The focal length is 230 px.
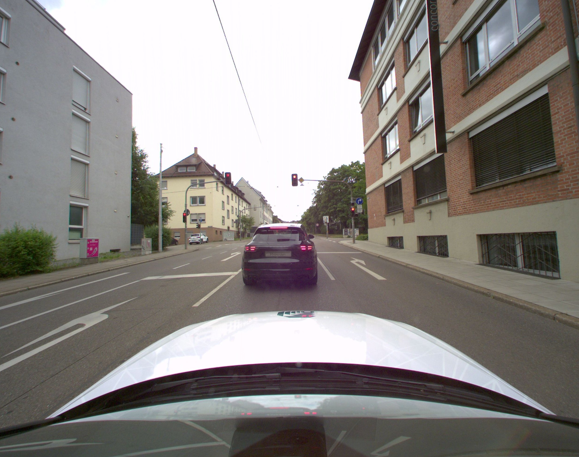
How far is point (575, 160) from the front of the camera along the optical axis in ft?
16.5

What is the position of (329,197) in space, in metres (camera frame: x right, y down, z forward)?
(7.85, -5.98, 43.83)

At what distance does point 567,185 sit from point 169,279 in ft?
35.8

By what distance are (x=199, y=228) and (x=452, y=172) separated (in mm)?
29003

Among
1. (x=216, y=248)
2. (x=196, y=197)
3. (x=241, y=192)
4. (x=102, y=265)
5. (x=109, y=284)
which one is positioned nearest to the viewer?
(x=109, y=284)

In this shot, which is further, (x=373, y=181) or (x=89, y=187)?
(x=373, y=181)

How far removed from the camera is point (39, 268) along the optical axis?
30.1 feet

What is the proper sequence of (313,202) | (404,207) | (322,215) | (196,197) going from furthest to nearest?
(313,202)
(322,215)
(196,197)
(404,207)

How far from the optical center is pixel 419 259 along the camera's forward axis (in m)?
9.16

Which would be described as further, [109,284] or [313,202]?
[313,202]

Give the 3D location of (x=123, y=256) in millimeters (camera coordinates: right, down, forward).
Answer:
(-10256, 1710, 14112)

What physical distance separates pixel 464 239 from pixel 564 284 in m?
3.64

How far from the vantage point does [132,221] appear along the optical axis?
2038 centimetres

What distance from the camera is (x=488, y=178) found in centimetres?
751

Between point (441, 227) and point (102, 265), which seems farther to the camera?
point (102, 265)

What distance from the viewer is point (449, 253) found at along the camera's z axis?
9.29 metres

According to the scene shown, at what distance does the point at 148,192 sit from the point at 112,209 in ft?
12.1

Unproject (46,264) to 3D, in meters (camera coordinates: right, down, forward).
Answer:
(-10.11, 1.45, 9.58)

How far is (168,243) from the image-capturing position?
18.9 metres

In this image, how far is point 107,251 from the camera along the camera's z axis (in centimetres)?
1578

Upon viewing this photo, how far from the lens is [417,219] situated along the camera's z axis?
462 inches

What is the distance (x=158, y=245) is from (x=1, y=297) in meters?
12.1

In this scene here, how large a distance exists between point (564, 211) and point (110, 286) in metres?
12.2
